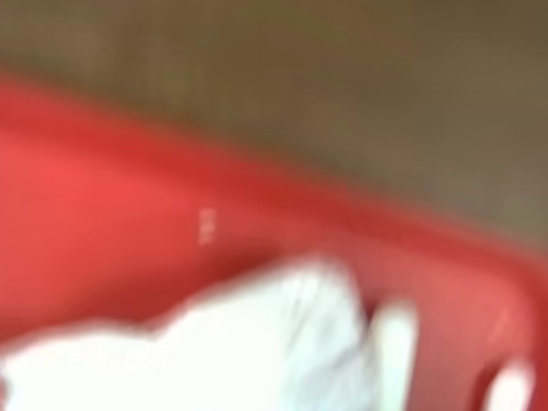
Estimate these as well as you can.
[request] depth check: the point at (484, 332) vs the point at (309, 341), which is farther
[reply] The point at (484, 332)
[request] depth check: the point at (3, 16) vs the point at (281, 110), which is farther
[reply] The point at (281, 110)
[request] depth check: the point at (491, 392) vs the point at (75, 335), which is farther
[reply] The point at (491, 392)
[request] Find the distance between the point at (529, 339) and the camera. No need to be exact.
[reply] 0.31 m
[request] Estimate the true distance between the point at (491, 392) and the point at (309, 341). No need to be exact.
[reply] 0.11 m
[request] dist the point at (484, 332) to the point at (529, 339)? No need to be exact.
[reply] 0.03 m
